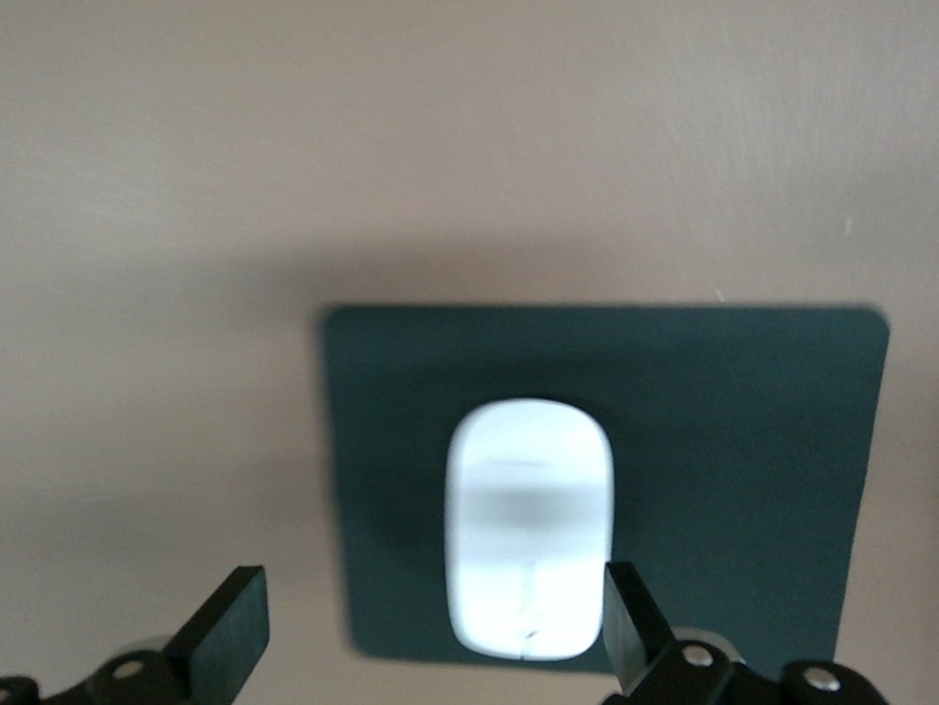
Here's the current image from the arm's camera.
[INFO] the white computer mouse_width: 6 centimeters.
